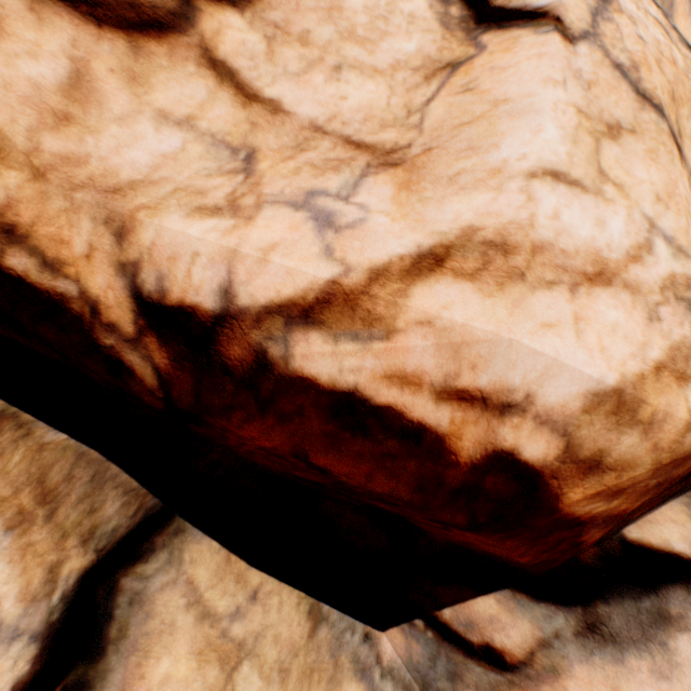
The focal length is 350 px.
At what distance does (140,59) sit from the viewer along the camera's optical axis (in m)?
2.89

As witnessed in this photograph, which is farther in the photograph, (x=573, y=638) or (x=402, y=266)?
(x=573, y=638)

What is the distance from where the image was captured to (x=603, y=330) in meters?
2.36

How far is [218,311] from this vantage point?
2531 mm

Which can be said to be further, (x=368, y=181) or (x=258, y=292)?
(x=368, y=181)

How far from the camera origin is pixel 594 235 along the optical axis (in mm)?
2654

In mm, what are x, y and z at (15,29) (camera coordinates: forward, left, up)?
(2518, 2404, 2301)

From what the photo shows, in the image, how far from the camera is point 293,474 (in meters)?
3.75

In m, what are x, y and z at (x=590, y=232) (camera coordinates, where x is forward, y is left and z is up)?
(2.65, -1.88, 0.87)

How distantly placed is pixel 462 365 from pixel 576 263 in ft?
3.87

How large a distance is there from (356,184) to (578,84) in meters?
2.42

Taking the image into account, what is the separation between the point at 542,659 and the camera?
3.12 meters

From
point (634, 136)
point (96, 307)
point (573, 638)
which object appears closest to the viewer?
point (96, 307)

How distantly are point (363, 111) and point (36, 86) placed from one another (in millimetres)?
2664

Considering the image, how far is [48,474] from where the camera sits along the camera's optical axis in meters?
3.49

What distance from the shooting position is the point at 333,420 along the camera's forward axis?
255cm

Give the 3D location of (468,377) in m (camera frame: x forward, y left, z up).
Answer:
(2.26, -0.80, -0.21)

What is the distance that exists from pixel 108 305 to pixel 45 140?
1290 millimetres

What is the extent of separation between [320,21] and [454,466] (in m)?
4.34

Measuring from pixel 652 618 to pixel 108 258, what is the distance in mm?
5460

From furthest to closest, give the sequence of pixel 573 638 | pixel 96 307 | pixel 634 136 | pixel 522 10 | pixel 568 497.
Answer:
pixel 522 10 → pixel 634 136 → pixel 573 638 → pixel 96 307 → pixel 568 497

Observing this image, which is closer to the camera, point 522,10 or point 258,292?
point 258,292

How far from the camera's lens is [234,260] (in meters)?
2.45
